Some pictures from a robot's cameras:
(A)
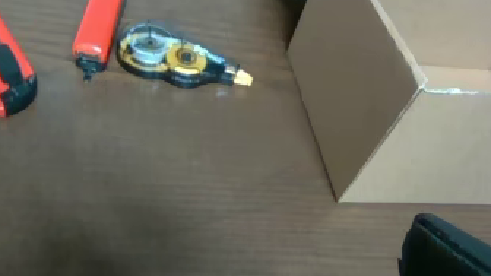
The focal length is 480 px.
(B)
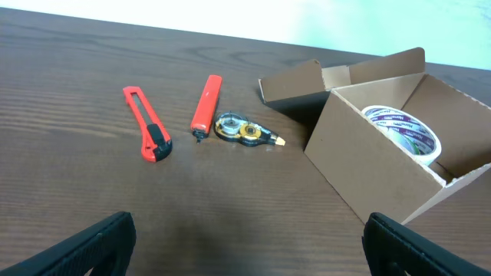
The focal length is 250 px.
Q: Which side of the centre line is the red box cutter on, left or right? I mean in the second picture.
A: left
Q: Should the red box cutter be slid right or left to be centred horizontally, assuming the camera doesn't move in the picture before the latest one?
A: right
